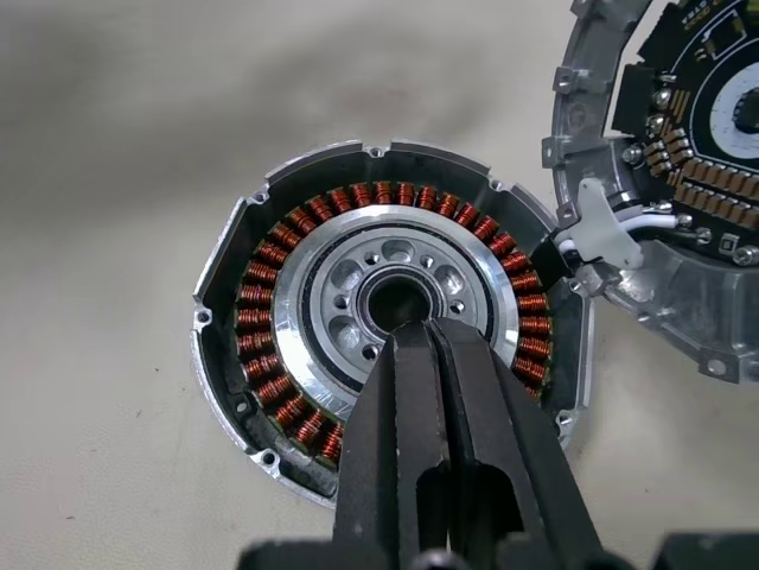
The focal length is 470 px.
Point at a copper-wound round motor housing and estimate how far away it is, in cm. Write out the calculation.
Pixel: (359, 240)
Endpoints: (195, 361), (563, 264)
Size in pixels = sqrt((563 - 195)^2 + (361 - 264)^2) = 381 px
Real size ≈ 9.1 cm
Distance from the camera = focal length * real size / size in pixels = 470 * 9.1 / 381 = 11.2 cm
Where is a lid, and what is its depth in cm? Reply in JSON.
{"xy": [673, 184], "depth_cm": 9.5}
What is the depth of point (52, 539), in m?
0.107
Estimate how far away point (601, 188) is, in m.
0.105
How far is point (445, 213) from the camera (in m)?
0.127
